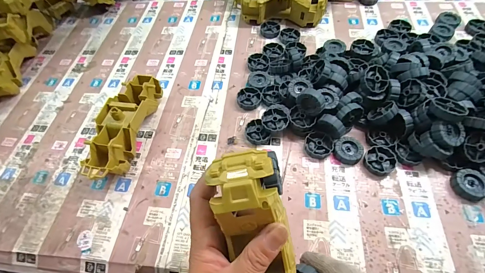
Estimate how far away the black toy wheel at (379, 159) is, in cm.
35.6
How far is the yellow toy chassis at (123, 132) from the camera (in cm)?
39.3
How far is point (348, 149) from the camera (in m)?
0.36
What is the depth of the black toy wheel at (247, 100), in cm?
42.3
